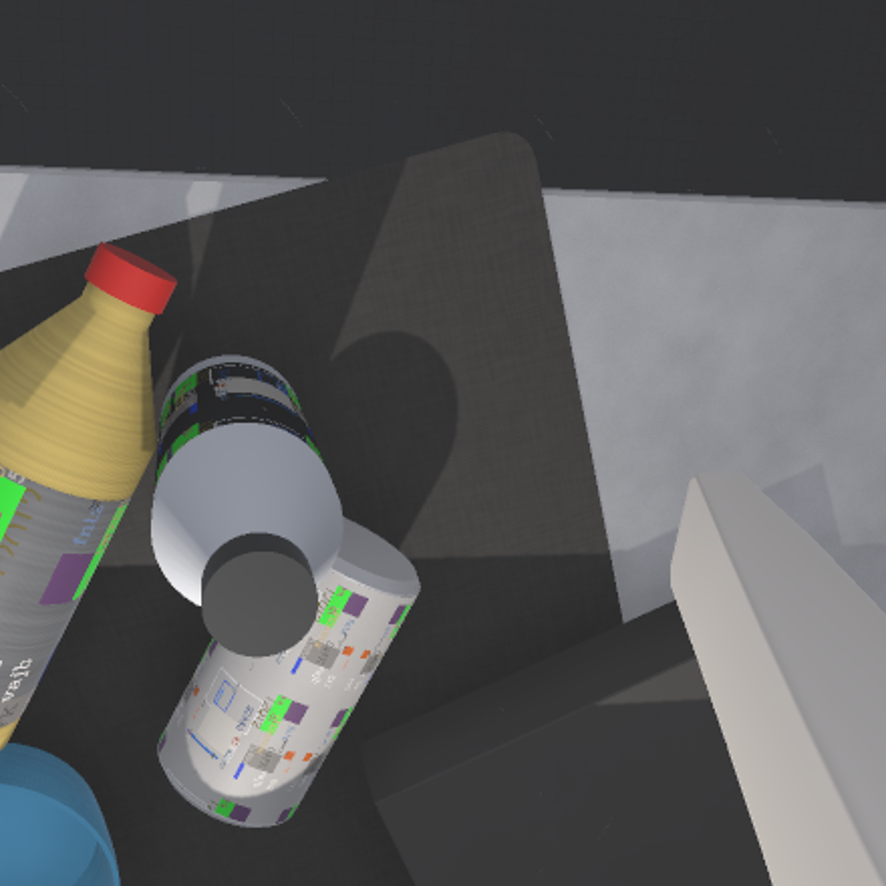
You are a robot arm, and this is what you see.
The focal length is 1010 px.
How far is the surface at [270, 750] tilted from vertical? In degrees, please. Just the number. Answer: 90
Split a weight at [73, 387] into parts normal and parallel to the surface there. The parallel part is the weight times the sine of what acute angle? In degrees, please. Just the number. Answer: 29
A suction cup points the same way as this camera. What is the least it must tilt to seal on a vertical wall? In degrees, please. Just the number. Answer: 68
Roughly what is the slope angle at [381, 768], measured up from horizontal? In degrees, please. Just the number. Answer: 90
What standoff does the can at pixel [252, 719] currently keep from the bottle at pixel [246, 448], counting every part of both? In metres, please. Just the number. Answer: 0.006
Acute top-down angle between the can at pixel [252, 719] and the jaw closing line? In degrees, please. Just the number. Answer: 61
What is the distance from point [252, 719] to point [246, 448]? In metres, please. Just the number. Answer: 0.144
